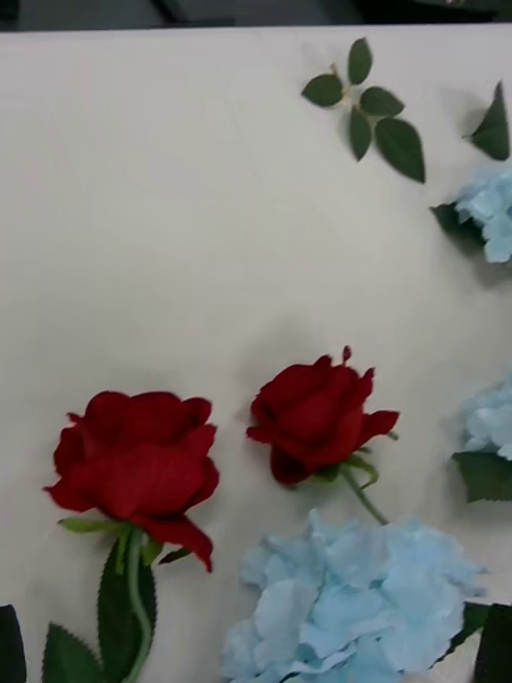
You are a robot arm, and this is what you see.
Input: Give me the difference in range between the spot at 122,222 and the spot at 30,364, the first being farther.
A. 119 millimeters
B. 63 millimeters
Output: B. 63 millimeters
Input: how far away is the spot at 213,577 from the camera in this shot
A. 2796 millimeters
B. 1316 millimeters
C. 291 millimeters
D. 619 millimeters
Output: C. 291 millimeters
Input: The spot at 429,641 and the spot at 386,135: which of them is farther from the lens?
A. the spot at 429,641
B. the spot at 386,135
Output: B. the spot at 386,135
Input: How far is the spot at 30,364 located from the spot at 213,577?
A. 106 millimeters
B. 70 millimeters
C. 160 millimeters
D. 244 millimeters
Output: C. 160 millimeters
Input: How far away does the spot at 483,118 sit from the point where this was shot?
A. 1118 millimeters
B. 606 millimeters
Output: B. 606 millimeters
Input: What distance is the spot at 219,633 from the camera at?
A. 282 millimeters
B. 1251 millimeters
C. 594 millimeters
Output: A. 282 millimeters
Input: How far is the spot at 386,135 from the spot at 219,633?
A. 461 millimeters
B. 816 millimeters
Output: A. 461 millimeters
